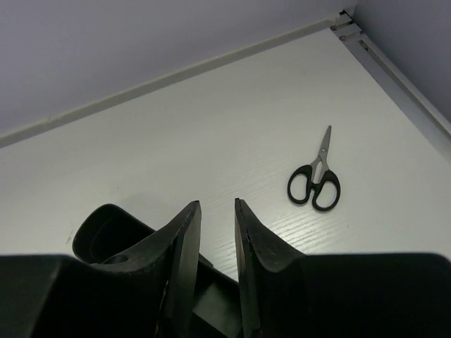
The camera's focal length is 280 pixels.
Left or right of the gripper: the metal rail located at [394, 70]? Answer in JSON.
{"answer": "right"}
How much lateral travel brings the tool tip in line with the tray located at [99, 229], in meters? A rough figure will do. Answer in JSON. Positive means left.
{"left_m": 0.11}
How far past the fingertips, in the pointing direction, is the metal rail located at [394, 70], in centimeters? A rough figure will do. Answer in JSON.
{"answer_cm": 29}
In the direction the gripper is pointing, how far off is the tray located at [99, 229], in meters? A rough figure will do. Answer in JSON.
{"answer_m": 0.04}
